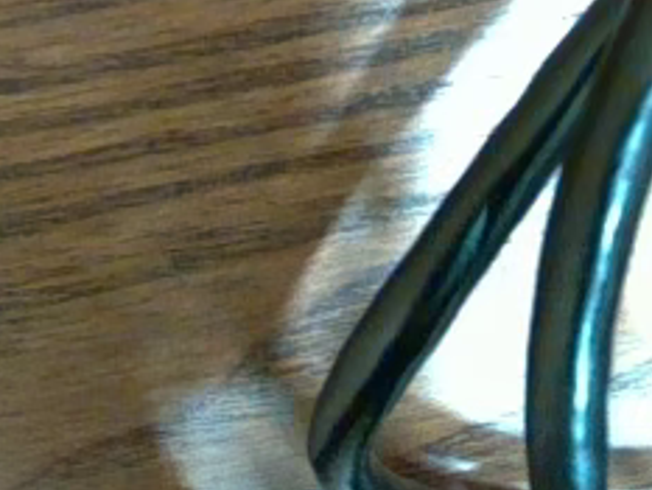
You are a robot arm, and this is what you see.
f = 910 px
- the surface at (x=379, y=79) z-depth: 0.077 m
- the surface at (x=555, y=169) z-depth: 0.078 m
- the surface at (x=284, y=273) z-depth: 0.082 m
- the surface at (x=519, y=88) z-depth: 0.078 m
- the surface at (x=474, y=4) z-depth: 0.075 m
